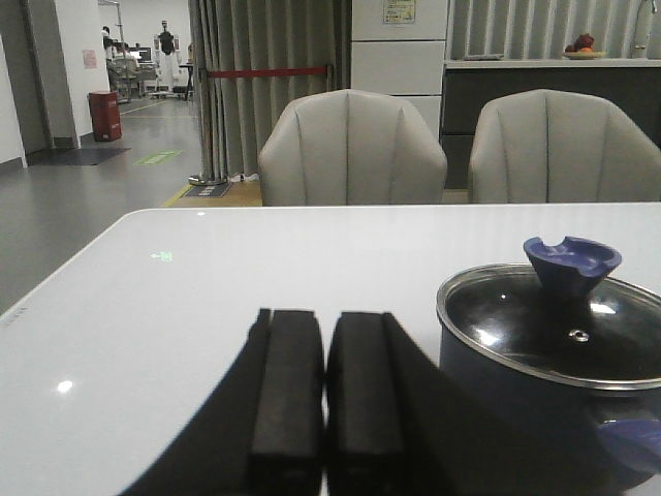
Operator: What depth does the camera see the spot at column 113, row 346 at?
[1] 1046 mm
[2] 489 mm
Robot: [2]
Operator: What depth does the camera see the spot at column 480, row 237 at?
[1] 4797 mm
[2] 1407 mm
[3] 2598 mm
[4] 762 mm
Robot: [4]
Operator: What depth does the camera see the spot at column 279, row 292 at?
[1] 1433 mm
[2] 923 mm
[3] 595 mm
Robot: [3]
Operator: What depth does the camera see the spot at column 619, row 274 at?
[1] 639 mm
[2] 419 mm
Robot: [1]
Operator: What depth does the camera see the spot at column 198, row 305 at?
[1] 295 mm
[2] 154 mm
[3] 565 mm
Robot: [3]
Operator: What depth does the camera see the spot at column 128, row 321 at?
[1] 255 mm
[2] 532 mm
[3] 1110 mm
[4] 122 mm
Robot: [2]
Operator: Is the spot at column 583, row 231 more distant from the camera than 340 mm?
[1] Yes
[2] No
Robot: [1]
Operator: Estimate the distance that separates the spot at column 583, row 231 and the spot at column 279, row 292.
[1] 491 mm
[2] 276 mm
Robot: [1]
